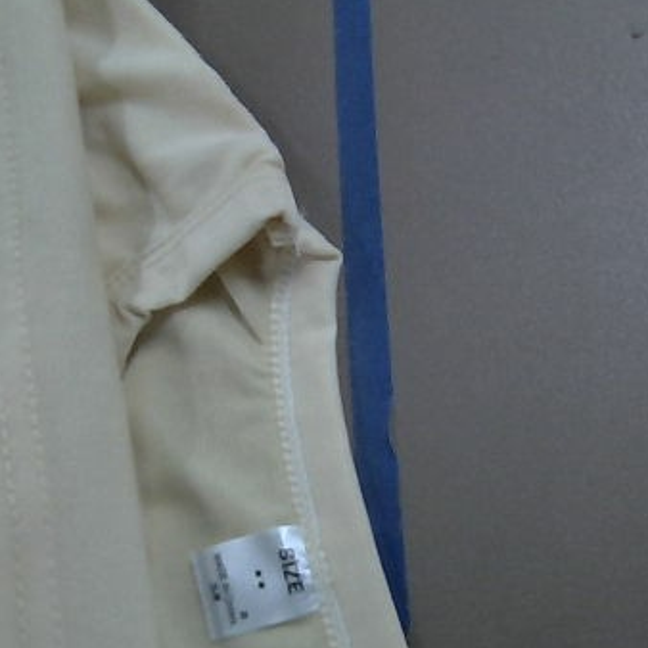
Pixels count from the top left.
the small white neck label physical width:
2.6 centimetres.
